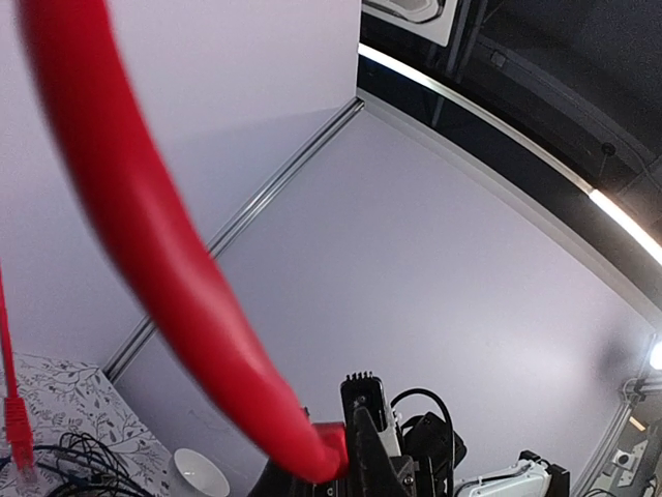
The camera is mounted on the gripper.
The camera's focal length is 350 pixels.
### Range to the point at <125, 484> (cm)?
about 37 centimetres

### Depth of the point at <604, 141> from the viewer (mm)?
about 1752 millimetres

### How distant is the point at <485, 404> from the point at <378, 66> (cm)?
about 256 centimetres

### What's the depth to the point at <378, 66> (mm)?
about 2527 millimetres

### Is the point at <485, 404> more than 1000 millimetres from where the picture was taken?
nope

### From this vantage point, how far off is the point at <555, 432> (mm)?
about 603 millimetres

